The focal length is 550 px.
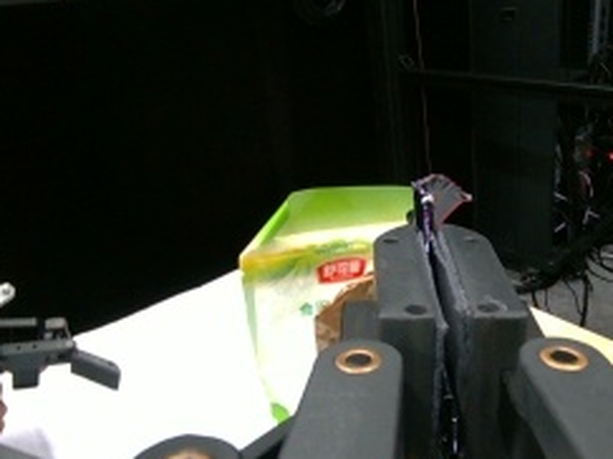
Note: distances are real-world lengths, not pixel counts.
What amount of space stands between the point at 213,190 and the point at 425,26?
74.3cm

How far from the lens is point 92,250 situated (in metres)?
1.331

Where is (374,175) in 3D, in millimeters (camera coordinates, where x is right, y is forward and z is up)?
(224, 1763, 175)

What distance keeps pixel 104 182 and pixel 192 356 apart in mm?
847

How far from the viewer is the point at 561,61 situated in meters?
1.460

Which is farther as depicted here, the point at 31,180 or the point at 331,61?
the point at 331,61

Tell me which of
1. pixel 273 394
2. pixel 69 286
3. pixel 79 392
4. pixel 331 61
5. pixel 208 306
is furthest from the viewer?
pixel 331 61

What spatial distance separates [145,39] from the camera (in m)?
1.270

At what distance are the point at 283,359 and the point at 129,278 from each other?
1086 mm

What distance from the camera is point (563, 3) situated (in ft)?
4.594

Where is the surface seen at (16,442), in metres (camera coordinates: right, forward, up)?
(-0.240, 0.491, -0.178)

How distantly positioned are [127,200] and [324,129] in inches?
22.85

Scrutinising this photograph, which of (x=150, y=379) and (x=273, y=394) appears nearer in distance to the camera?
(x=273, y=394)

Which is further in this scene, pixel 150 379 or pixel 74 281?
pixel 74 281

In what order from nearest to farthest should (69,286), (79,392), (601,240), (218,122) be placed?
(79,392) → (69,286) → (218,122) → (601,240)

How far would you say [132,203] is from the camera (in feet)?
4.434

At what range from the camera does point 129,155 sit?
1.320 meters

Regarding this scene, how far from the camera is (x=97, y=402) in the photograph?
524 millimetres

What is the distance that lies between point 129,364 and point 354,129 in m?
1.223

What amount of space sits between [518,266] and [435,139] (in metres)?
0.531

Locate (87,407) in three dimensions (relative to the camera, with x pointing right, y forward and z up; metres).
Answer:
(-0.194, 0.518, -0.159)

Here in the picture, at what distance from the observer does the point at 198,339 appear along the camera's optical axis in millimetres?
591

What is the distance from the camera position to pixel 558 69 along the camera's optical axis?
146.7 cm
